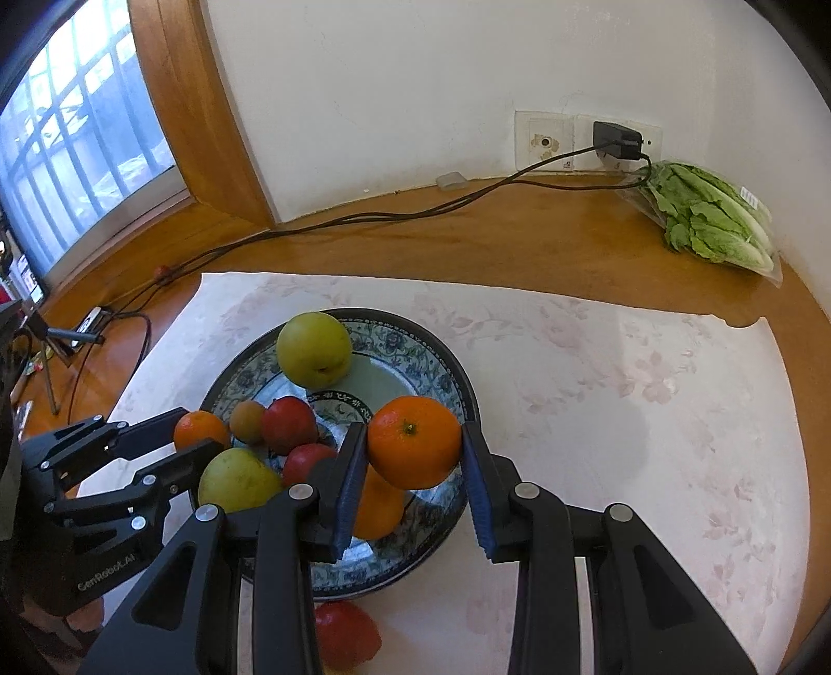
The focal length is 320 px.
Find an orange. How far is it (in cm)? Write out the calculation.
Location: (414, 436)
Edges: (367, 442), (461, 442)
Apparent size = 461 − 367 = 94 px
Real size ≈ 3.3 cm
Depth = focal length × real size / apparent size = 320 × 3.3 / 94 = 11.2 cm
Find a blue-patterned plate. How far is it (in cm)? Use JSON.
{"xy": [396, 359], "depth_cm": 19.3}
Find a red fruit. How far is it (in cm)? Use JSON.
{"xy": [301, 458], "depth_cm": 13.5}
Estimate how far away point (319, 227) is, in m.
0.350
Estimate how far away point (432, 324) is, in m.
0.220
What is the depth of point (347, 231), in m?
0.339
